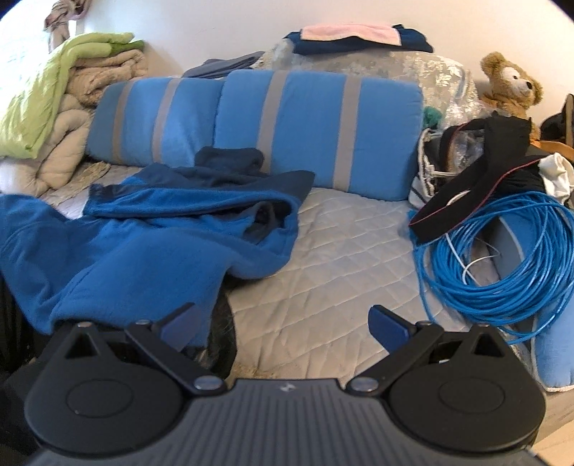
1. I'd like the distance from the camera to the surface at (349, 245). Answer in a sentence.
Looking through the camera, the surface at (349, 245) is about 482 millimeters away.
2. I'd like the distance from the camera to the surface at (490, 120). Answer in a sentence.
Looking through the camera, the surface at (490, 120) is about 453 millimeters away.
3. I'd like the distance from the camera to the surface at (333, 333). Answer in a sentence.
Looking through the camera, the surface at (333, 333) is about 319 millimeters away.
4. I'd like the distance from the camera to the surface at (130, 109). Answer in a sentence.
Looking through the camera, the surface at (130, 109) is about 728 millimeters away.
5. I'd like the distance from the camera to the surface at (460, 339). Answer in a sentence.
Looking through the camera, the surface at (460, 339) is about 75 millimeters away.
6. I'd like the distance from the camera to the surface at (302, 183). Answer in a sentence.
Looking through the camera, the surface at (302, 183) is about 564 millimeters away.
